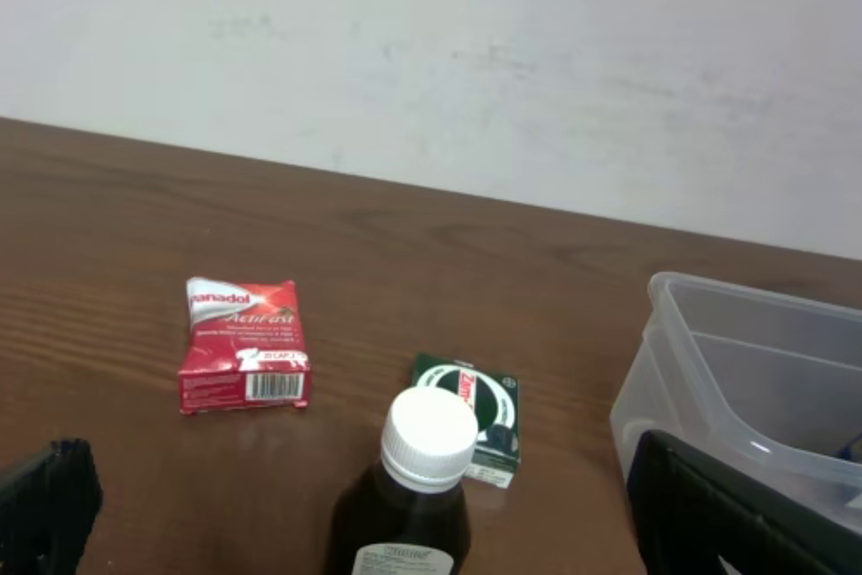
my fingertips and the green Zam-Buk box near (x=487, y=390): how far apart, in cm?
23.8
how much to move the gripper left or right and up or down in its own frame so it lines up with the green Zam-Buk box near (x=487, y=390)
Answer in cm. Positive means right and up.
[7.7, -13.1]
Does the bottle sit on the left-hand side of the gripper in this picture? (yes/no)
no
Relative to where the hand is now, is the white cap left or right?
right
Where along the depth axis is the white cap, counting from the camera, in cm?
17.5
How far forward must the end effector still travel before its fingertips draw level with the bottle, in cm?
5.9
